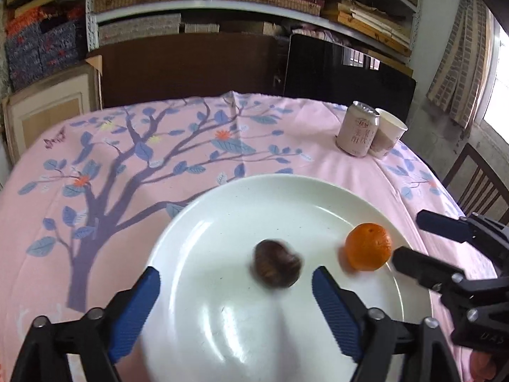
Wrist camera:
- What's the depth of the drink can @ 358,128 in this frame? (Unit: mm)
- 305 mm
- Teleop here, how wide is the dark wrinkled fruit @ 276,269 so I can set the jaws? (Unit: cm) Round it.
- 4 cm
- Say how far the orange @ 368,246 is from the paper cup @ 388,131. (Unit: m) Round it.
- 0.27 m
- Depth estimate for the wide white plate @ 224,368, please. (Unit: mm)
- 123 mm
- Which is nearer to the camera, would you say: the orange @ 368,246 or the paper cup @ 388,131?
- The orange
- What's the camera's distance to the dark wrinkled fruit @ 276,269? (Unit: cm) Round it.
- 16 cm
